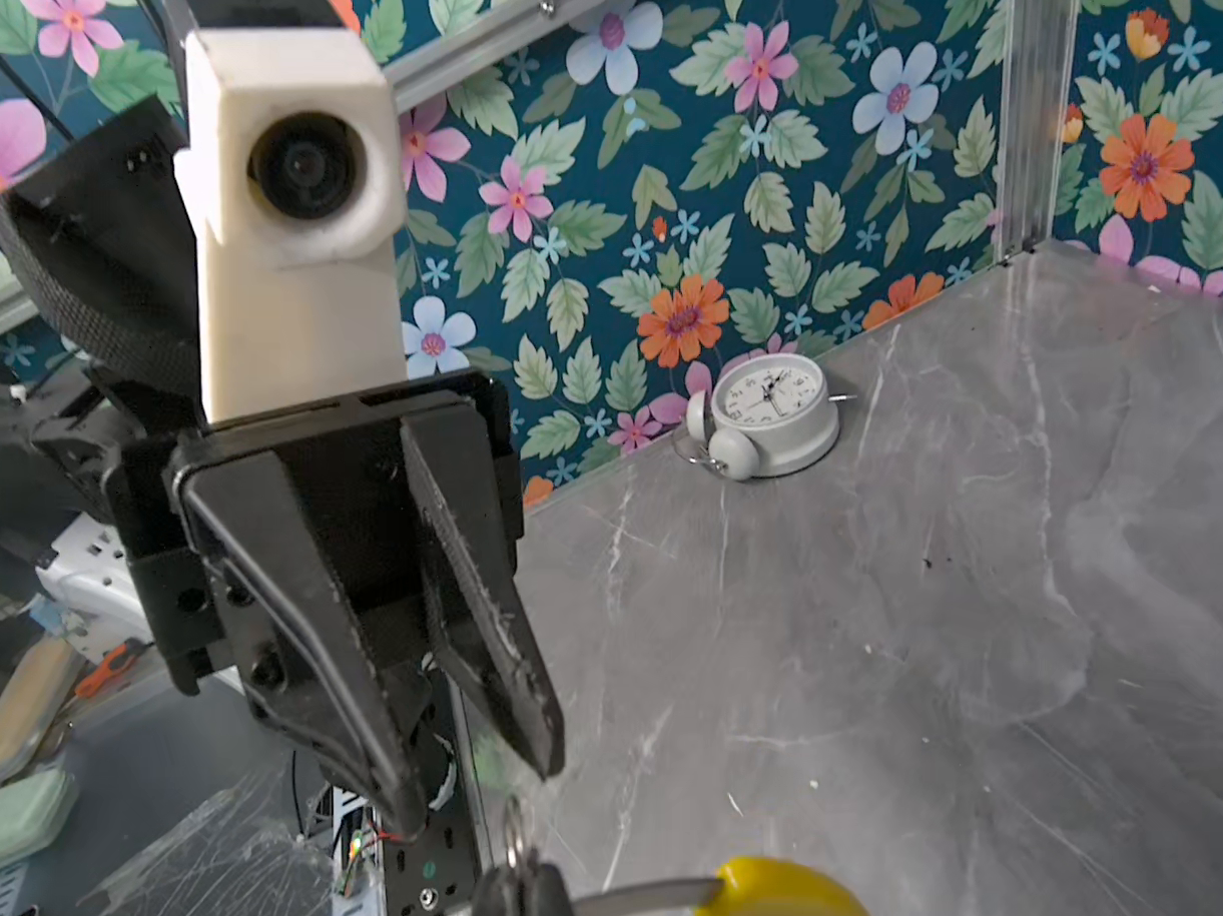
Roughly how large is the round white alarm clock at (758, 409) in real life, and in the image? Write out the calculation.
Actual span ≈ 11.6 cm
Edge pixels: (741, 363), (783, 474)
Span in pixels = √((783 - 741)² + (474 - 363)²) = 119 px
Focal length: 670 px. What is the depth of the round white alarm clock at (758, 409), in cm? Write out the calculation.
Depth = focal length · actual span / span in pixels = 670 · 11.6 / 119 = 65.3 cm
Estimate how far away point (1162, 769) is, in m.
0.37
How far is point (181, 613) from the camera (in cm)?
17.0
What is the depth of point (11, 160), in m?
0.53
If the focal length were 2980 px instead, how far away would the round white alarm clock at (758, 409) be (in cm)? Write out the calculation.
Depth = focal length · actual span / span in pixels = 2980 · 11.6 / 119 = 290.5 cm
